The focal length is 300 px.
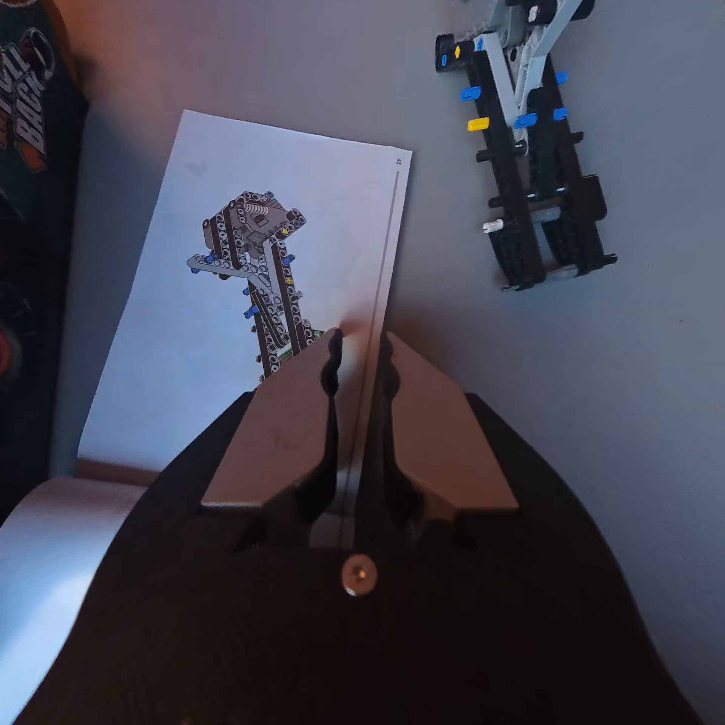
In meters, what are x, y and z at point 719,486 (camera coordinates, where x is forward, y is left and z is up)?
(0.158, -0.185, -0.064)

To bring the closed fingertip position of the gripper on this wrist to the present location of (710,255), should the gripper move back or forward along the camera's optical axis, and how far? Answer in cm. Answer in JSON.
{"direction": "forward", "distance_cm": 2.4}

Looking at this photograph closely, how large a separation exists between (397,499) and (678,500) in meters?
0.177

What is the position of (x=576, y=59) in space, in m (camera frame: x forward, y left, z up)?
(0.189, -0.133, 0.188)

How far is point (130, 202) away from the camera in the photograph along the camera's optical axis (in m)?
0.158

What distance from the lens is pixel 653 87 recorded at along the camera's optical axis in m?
0.190

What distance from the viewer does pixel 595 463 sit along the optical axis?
156 millimetres

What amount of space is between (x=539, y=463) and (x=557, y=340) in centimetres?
11.6

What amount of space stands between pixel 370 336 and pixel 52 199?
0.162 metres

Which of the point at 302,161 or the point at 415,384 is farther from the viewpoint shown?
the point at 302,161

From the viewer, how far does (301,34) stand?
0.178 metres

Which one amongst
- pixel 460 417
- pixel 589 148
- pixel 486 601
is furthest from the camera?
pixel 589 148

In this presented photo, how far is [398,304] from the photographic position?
161mm

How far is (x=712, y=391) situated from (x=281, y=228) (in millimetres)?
248

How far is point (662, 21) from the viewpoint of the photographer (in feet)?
0.647

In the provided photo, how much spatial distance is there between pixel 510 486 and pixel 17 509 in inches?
6.34

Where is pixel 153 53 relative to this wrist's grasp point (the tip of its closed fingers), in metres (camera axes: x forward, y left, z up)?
(0.018, 0.117, 0.158)

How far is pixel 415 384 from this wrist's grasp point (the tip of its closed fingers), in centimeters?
6.1

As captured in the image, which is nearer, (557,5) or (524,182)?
(557,5)

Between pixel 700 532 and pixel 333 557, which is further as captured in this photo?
pixel 700 532

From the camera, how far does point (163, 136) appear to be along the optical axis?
0.164 metres

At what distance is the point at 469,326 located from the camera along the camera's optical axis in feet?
0.531

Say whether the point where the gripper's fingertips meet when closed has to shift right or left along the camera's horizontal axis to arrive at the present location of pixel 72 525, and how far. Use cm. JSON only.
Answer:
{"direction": "left", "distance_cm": 10.2}

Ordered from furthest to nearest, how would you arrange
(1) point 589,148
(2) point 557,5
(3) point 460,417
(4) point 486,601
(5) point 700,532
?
(1) point 589,148, (5) point 700,532, (2) point 557,5, (3) point 460,417, (4) point 486,601

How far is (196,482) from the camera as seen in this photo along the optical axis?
68 mm

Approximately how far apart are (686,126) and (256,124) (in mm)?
259

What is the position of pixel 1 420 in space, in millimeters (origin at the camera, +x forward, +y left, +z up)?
(119, 141, -23)
